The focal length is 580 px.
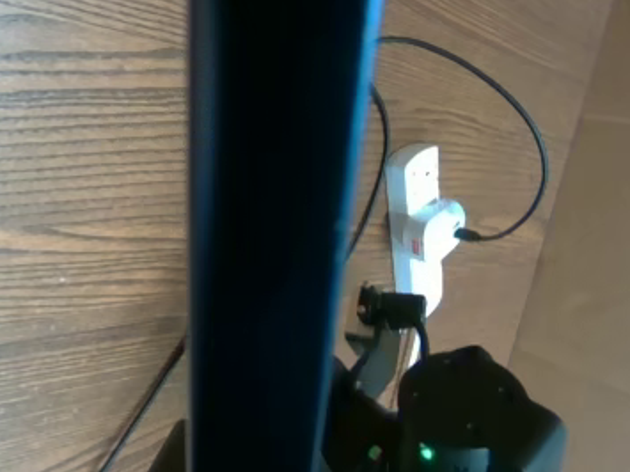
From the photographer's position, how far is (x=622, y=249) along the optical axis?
3.093 ft

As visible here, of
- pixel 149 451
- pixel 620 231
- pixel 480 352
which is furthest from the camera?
pixel 620 231

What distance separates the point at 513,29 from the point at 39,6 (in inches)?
22.68

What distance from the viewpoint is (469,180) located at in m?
0.740

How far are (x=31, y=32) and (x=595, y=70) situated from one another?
879mm

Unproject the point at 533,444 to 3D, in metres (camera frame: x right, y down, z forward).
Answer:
(0.092, 0.090, 0.264)

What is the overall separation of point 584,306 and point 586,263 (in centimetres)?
6.7

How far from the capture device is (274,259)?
0.047 metres

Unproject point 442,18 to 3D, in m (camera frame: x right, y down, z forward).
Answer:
(0.122, -0.214, 0.599)

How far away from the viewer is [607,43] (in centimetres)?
93.5

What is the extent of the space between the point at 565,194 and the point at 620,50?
0.218 metres

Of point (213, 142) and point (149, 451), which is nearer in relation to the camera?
point (213, 142)

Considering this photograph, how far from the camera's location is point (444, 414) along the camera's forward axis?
277mm

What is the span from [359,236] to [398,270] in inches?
3.46

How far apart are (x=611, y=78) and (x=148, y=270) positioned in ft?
2.655

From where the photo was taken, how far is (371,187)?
1.915 feet

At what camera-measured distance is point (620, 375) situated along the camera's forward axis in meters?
0.952

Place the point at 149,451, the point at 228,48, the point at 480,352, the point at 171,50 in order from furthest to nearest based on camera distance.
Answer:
1. the point at 149,451
2. the point at 171,50
3. the point at 480,352
4. the point at 228,48

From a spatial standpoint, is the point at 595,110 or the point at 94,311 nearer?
the point at 94,311

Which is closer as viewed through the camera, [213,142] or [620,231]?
[213,142]

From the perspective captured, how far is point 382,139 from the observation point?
575 mm

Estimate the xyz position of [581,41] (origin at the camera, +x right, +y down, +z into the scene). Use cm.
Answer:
(36.4, -27.1, 87.9)

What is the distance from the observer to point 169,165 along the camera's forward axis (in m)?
0.391
